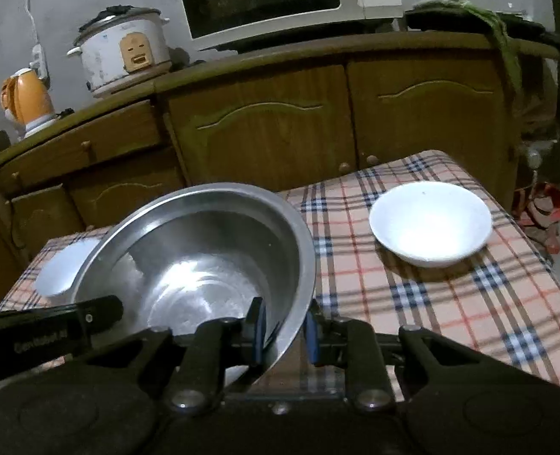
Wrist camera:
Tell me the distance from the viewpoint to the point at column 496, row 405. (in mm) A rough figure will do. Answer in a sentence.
Along the camera's viewing axis, the point at column 496, row 405 is 45 mm out.
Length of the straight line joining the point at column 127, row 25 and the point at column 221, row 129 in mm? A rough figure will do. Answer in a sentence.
The estimated distance from the point at column 221, row 129 to the point at column 127, row 25 is 439 mm.
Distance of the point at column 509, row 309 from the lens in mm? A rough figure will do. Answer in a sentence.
The point at column 509, row 309 sits 257 mm from the camera.
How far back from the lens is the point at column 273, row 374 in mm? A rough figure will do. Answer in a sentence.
The camera is separated from the point at column 273, row 374 by 274 mm.
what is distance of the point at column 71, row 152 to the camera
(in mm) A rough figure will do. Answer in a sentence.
The point at column 71, row 152 sits 652 mm from the camera.
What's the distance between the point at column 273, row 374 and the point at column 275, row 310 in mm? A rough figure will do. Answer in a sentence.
A string stretched from the point at column 273, row 374 to the point at column 275, row 310 would measure 147 mm.
